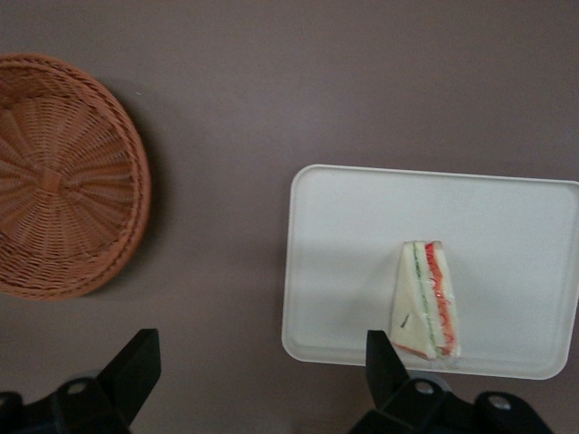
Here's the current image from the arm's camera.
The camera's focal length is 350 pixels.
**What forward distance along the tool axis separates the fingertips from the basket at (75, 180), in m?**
0.305 metres

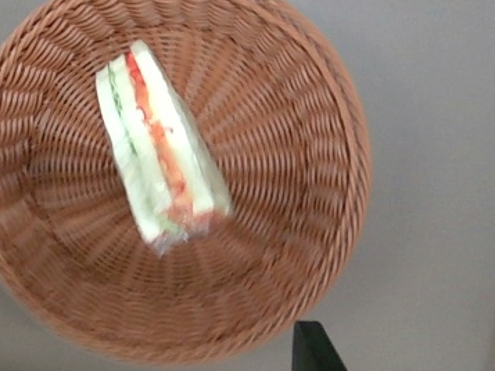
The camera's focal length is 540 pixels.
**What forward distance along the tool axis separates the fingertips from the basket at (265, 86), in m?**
0.265 metres

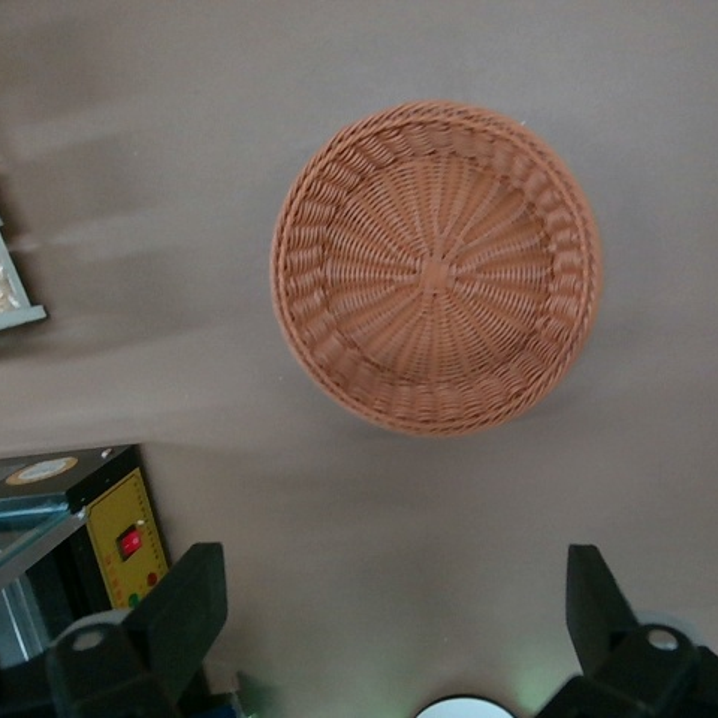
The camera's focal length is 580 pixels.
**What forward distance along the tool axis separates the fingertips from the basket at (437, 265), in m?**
0.406 metres

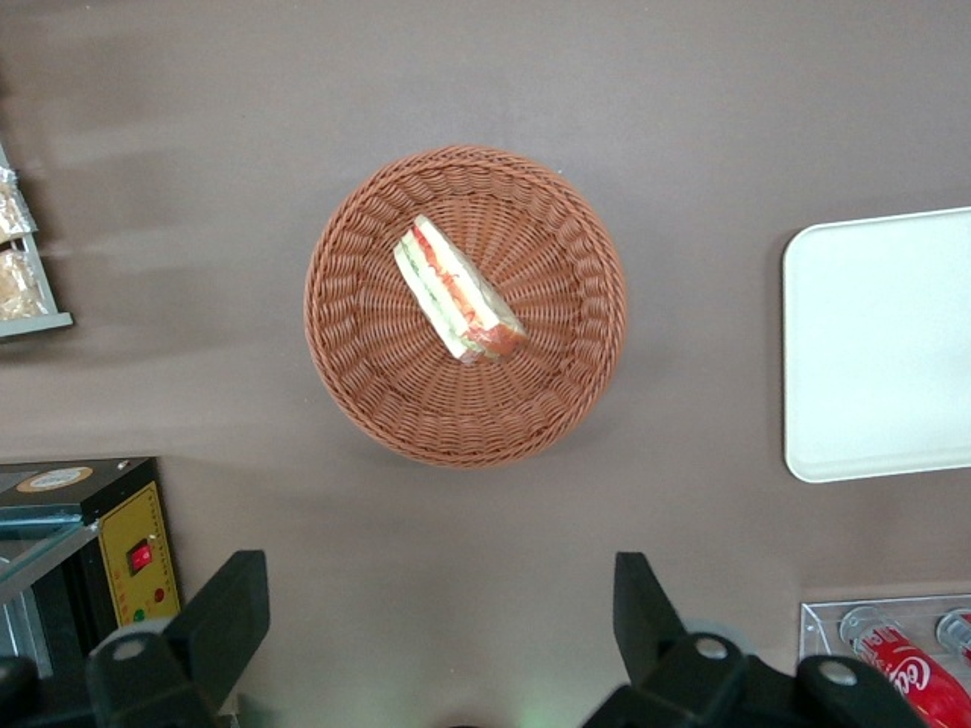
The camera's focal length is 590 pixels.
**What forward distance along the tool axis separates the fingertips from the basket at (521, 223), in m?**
0.420 metres

